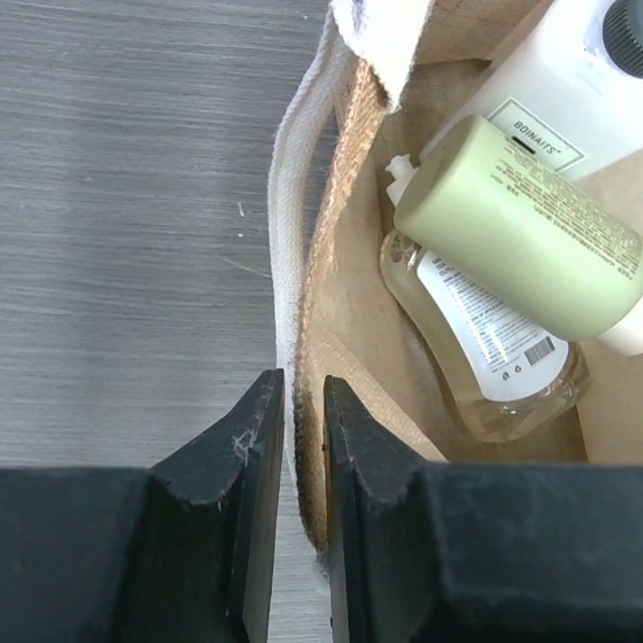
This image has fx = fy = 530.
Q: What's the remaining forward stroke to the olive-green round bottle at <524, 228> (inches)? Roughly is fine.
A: 4
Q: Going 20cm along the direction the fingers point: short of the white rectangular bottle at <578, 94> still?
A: Nope.
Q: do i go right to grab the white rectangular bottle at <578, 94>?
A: Yep.
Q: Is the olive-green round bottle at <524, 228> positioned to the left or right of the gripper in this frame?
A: right
